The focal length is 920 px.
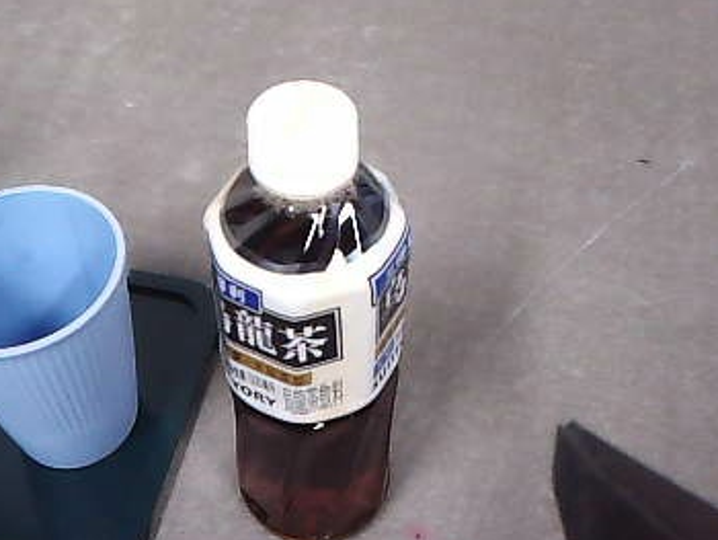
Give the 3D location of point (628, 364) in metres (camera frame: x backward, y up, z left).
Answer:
(-0.446, -0.043, -0.124)

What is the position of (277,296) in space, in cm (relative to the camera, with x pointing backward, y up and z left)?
(-26.0, -0.8, 2.3)

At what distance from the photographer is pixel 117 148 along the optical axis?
52.3 cm

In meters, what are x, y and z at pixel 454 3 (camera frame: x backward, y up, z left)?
(-0.615, 0.177, -0.063)

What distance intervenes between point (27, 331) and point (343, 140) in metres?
0.22

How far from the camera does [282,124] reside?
24.7 cm

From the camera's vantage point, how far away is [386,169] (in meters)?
0.52

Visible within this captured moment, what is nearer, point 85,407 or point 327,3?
point 85,407

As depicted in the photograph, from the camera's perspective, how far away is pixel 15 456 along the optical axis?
0.40 meters

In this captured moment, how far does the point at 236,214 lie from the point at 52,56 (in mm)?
367

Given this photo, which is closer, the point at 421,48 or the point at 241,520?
the point at 241,520

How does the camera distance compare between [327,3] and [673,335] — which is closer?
[673,335]

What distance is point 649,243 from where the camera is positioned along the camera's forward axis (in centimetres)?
49.1

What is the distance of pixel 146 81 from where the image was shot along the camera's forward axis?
560 millimetres

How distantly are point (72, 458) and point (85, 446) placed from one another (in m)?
0.01

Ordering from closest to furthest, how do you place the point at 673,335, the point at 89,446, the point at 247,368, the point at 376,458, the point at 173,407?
1. the point at 247,368
2. the point at 376,458
3. the point at 89,446
4. the point at 173,407
5. the point at 673,335

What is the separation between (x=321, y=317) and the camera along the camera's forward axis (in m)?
0.27

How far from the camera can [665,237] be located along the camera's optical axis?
19.47 inches

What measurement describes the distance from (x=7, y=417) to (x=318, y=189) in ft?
0.60

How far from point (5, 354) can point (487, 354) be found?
22.7 cm

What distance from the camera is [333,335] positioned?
27.5 centimetres

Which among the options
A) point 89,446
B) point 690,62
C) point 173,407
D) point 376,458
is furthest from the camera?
point 690,62

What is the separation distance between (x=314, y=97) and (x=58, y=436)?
196 millimetres
